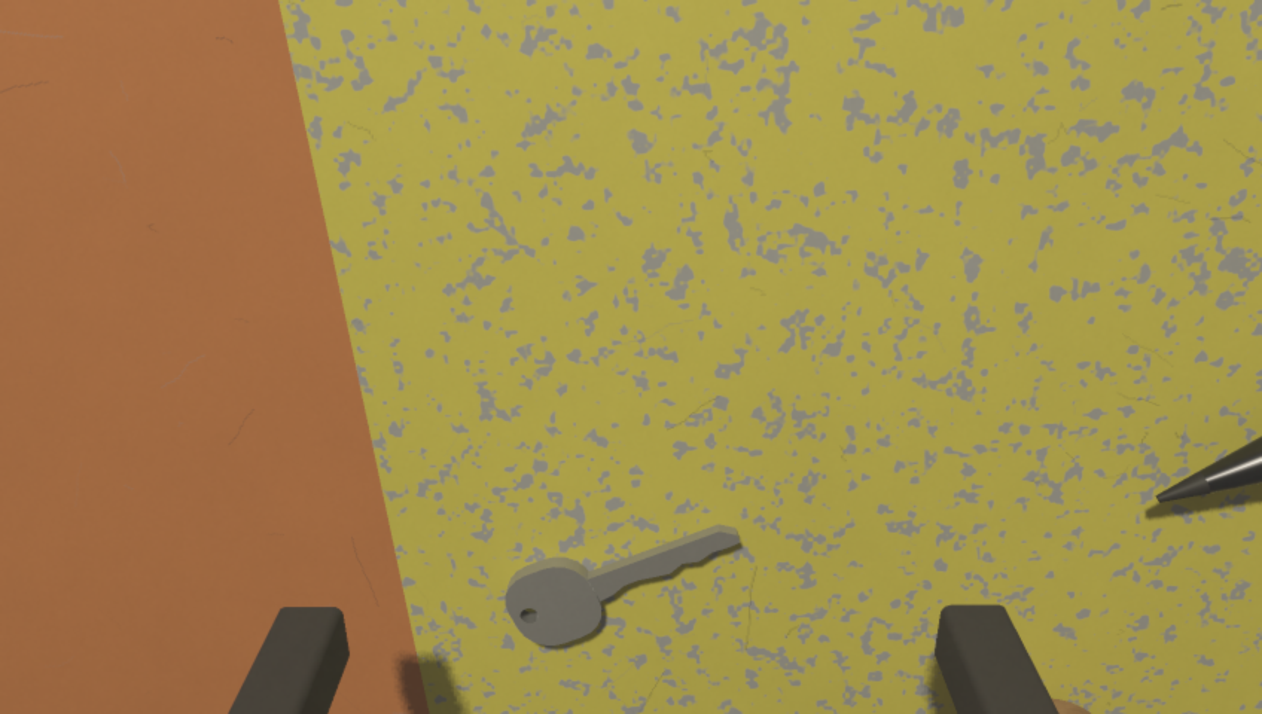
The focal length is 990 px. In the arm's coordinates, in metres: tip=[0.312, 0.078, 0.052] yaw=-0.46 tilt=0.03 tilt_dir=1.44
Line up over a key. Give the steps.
Key: at (584, 591)
Going straight down, the gripper lands at: (642, 524)
Gap right in the picture ≈ -0.012 m
Gap up in the picture ≈ -0.015 m
Picture right, in the arm's axes = (cos(yaw), sin(yaw)) = (cos(-0.46), sin(-0.46)) = (0.896, -0.444)
Picture up, in the arm's axes = (-sin(yaw), cos(yaw)) = (0.444, 0.896)
Move = gap right * picture right + gap up * picture up = -0.012 * (0.896, -0.444) + (-0.015) * (0.444, 0.896) = (-0.017, -0.008) m
New position = tip + move = (0.312, 0.078) + (-0.017, -0.008) = (0.295, 0.070) m
Length of the move = sqrt((-0.017)^2 + (-0.008)^2) = 0.019 m
Lined up before the move (within 0.02 m)? 0.019 < 0.02, so yes
